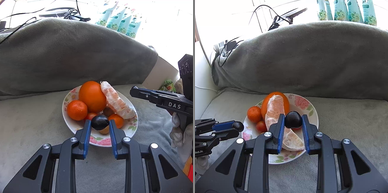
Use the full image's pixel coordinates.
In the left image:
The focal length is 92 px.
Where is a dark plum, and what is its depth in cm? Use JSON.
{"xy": [99, 122], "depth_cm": 11.9}
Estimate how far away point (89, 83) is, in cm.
20.0
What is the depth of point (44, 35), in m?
0.123
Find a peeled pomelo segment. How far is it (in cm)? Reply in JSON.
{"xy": [116, 102], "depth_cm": 17.6}
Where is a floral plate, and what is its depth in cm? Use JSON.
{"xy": [100, 140], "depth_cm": 15.2}
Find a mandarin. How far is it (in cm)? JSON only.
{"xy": [76, 109], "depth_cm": 15.9}
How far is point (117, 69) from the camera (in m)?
0.303
